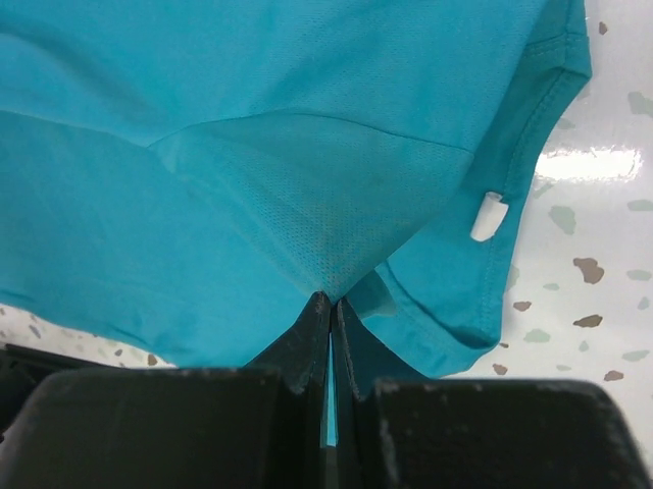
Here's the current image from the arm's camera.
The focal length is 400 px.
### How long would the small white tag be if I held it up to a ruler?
roughly 2.8 centimetres

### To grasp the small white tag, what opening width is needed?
roughly 1.3 centimetres

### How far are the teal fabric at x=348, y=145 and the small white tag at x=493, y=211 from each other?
roughly 8.8 centimetres

